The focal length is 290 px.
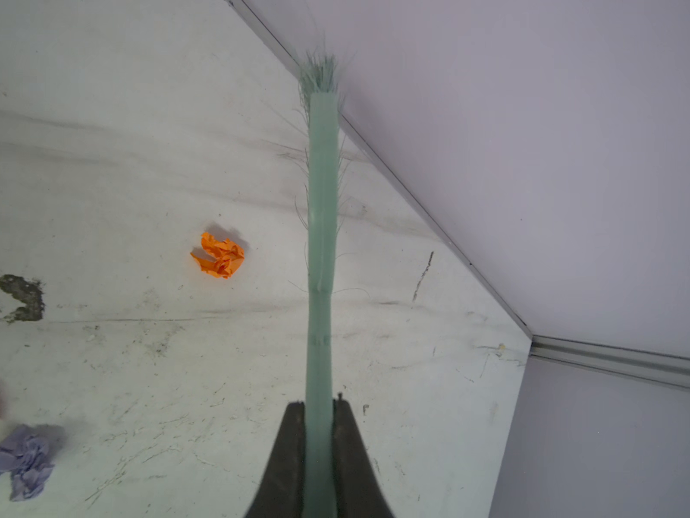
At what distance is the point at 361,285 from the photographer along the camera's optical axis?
325 mm

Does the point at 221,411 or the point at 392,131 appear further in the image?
the point at 392,131

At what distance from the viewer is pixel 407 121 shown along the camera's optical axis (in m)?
0.313

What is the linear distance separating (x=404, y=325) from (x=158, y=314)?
0.262 m

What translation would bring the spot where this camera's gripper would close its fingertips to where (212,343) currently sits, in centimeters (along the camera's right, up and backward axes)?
(-9.9, -1.8, -13.7)

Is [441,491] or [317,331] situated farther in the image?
[441,491]

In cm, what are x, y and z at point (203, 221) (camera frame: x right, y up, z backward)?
(-11.9, 3.0, -23.1)

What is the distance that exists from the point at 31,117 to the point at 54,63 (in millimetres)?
40

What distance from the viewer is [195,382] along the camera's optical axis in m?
0.224

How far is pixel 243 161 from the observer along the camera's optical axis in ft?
0.828

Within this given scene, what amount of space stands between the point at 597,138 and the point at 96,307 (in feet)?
1.324

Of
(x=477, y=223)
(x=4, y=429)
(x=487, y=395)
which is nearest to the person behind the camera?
(x=4, y=429)

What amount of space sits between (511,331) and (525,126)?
330 millimetres

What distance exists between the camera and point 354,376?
0.315m

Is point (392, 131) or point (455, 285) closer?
point (392, 131)

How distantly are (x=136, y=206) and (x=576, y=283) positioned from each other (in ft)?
1.655

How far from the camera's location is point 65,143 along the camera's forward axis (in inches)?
7.07

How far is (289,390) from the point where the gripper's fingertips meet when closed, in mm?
193

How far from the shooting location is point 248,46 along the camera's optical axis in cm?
25.8

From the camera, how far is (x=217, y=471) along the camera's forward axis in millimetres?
231

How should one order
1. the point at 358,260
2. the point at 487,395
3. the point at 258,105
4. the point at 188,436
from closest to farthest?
the point at 188,436 < the point at 258,105 < the point at 358,260 < the point at 487,395

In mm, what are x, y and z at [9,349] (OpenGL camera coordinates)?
(-211, -53, -162)

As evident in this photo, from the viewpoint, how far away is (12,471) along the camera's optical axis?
15.5cm

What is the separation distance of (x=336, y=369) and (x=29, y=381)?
0.775ft

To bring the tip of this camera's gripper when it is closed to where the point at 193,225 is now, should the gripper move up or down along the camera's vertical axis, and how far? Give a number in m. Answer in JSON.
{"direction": "up", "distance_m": 0.074}

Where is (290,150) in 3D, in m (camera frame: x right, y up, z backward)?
(-0.054, 0.100, -0.280)

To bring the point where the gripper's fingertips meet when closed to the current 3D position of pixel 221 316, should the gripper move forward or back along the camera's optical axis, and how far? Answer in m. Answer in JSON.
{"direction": "forward", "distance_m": 0.142}
